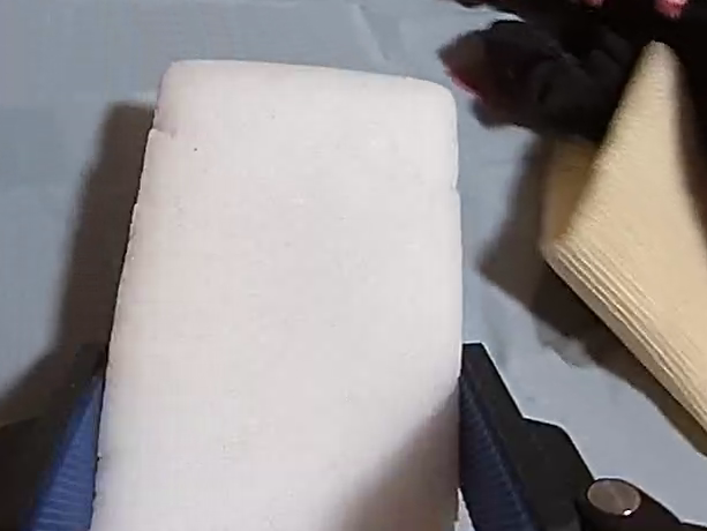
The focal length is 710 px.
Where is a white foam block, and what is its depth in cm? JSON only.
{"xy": [283, 321], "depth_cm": 10.9}
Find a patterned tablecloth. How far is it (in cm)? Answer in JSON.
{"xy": [20, 8], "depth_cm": 16.3}
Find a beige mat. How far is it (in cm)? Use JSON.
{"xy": [663, 286], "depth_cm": 14.8}
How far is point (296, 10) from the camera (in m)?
0.187
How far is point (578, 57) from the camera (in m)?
0.193
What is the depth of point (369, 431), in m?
0.103
